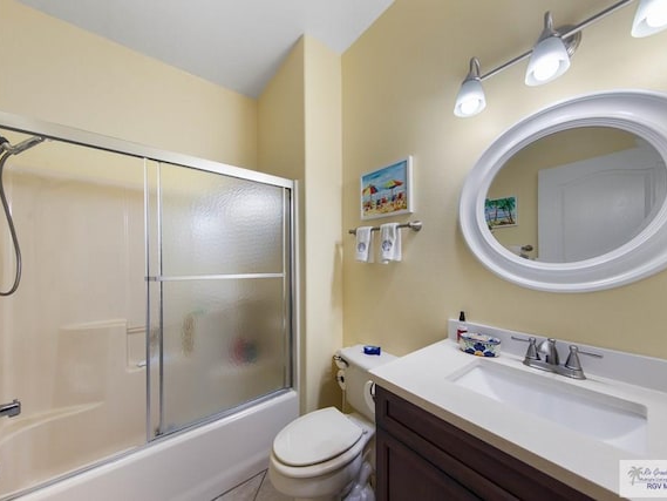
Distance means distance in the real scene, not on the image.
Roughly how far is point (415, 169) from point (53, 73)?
2.18 metres

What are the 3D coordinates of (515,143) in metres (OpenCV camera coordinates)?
(0.72, -0.42, 1.02)

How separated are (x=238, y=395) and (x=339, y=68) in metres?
2.31

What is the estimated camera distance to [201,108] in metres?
2.03

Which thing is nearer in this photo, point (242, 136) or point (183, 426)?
point (183, 426)

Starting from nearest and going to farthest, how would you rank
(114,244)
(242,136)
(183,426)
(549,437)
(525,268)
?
(549,437)
(525,268)
(183,426)
(114,244)
(242,136)

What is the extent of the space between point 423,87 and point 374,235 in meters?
0.83

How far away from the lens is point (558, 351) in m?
0.90

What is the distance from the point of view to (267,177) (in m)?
1.62

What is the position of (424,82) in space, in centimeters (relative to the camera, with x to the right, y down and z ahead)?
(48, -88, 135)

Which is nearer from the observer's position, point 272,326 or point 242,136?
point 272,326

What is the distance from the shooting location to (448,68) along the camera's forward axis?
4.11 ft

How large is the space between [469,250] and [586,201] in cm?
41

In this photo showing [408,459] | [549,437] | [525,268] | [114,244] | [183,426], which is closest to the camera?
[549,437]

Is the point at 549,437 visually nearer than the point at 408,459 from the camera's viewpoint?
Yes

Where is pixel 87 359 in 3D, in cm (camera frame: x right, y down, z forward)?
(-149, 66, 154)

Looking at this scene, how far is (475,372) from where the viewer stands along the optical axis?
0.96m

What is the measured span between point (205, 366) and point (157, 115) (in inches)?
69.7

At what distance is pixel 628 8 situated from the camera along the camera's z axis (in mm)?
791

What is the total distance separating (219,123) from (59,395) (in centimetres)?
208

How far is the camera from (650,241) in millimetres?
755

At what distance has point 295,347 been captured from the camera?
171 cm

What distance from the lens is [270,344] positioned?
1.72m
